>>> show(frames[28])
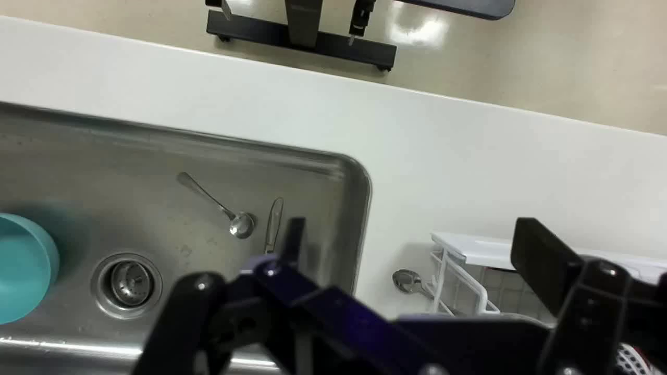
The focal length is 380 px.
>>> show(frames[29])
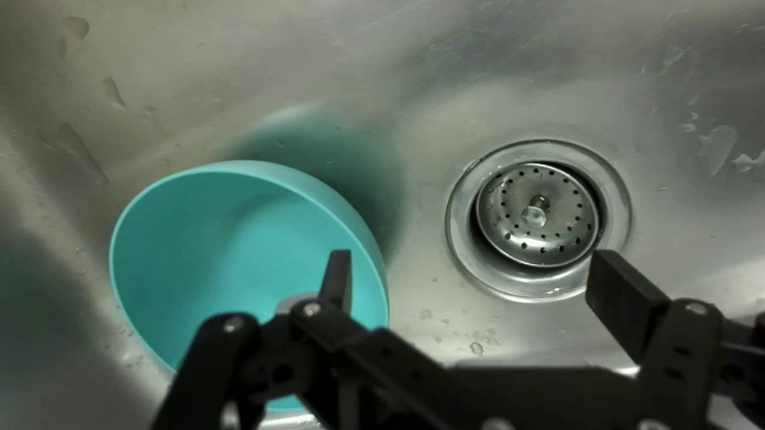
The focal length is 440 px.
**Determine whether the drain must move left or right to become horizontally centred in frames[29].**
left

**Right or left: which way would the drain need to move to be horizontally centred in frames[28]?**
right

